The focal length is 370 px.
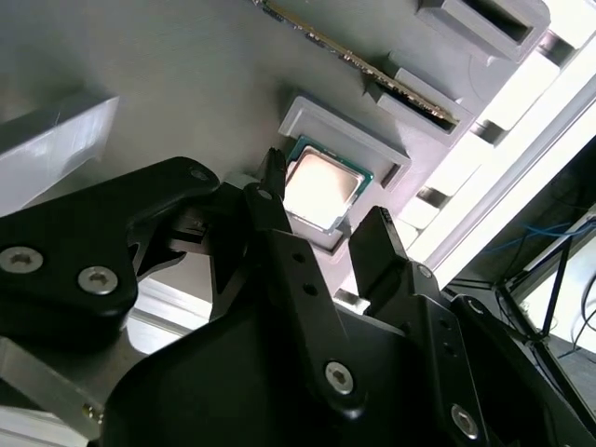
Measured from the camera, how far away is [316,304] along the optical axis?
0.077 metres

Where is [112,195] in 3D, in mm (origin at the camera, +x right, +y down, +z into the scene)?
(-43, -6, 86)

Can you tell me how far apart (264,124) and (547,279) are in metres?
1.256

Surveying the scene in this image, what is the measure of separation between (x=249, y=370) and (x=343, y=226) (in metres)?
0.126

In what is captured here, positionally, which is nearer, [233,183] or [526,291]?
[233,183]

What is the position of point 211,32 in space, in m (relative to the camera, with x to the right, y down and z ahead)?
(-0.034, -0.075, 0.146)

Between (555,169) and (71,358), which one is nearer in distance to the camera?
(71,358)

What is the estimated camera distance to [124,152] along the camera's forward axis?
0.173 meters

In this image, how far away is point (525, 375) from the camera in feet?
0.293

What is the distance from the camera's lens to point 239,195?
116 millimetres

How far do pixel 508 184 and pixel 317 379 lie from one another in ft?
0.553

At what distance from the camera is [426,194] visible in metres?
0.190

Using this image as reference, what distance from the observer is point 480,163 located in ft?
0.589

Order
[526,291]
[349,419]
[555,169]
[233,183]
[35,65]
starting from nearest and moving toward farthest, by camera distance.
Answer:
1. [349,419]
2. [233,183]
3. [35,65]
4. [555,169]
5. [526,291]

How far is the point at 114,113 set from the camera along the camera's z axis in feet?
0.536

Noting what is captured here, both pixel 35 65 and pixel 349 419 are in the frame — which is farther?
pixel 35 65

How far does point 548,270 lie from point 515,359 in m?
1.264

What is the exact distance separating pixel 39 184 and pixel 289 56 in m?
0.107

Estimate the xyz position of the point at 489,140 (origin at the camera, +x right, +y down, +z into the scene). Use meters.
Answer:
(0.092, -0.038, 0.174)

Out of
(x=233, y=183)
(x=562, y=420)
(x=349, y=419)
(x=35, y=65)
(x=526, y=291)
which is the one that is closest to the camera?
(x=349, y=419)

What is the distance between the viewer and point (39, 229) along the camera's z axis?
0.228 feet

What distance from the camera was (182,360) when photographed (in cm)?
6.1

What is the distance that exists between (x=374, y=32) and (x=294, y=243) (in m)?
0.100
